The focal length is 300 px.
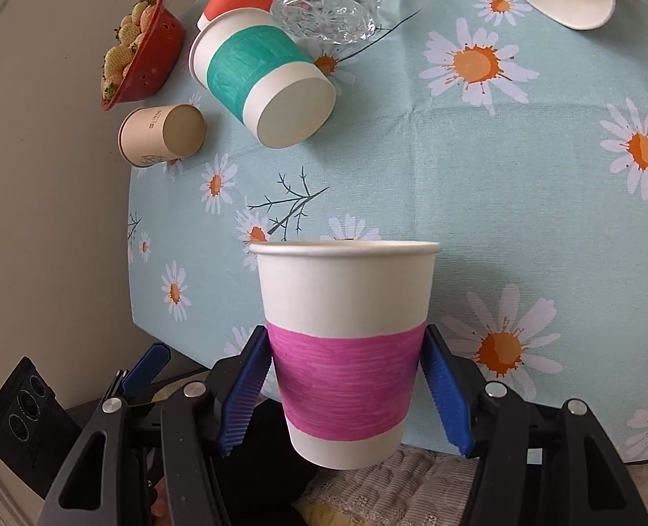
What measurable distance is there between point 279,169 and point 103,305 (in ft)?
2.07

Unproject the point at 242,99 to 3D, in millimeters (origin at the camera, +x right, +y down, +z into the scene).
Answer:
(-47, -90, 143)

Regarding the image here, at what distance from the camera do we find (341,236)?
17.7cm

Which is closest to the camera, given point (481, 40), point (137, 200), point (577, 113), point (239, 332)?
point (577, 113)

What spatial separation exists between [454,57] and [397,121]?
0.05 meters

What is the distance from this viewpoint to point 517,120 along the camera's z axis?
0.11m

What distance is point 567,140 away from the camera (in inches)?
3.93

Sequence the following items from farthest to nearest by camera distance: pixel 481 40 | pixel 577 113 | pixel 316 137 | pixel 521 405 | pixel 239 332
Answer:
1. pixel 239 332
2. pixel 316 137
3. pixel 481 40
4. pixel 577 113
5. pixel 521 405

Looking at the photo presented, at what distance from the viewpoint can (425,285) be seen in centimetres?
9.5

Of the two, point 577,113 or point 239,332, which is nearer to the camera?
point 577,113

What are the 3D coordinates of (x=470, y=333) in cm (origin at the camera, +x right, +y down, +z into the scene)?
(7.4, 3.6, 13.6)

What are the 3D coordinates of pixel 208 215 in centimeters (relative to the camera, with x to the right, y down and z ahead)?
(-10.4, -4.3, 25.3)

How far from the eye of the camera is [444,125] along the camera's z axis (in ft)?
0.45

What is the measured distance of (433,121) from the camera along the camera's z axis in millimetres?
140

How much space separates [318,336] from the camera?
0.09 meters

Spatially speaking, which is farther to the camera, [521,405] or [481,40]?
[481,40]

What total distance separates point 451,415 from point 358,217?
0.392 ft

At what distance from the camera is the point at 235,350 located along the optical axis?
0.794ft

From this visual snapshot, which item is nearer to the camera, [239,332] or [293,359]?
[293,359]

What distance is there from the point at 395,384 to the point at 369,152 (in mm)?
125

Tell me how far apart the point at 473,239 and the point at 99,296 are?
739 millimetres

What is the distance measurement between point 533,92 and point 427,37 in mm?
73

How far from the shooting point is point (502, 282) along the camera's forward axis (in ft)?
0.41
